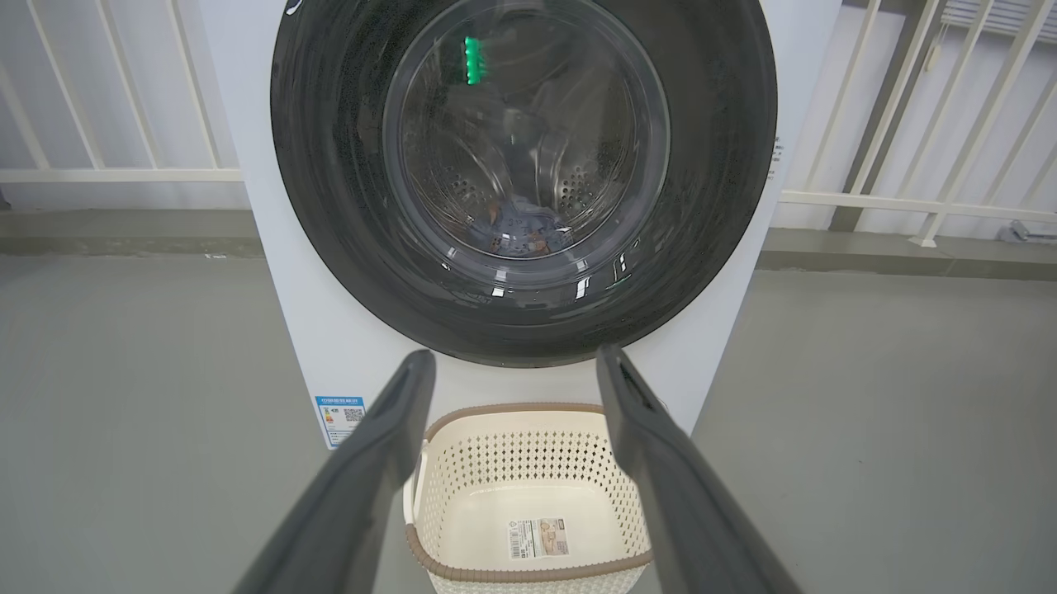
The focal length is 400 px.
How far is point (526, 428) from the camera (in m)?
0.551
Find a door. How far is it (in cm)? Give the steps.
Pixel: (710, 207)
Edges: (284, 183), (765, 183)
Size in pixels = 765 - 284 = 481 px
True size ~ 45.0 cm
Depth = focal length * true size / size in pixels = 400 * 45.0 / 481 = 37.4 cm
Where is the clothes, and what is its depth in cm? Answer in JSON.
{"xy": [516, 231], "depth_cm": 46.1}
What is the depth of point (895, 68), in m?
1.016
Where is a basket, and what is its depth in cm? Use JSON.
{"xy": [528, 446], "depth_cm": 56.2}
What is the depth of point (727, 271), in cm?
47.3
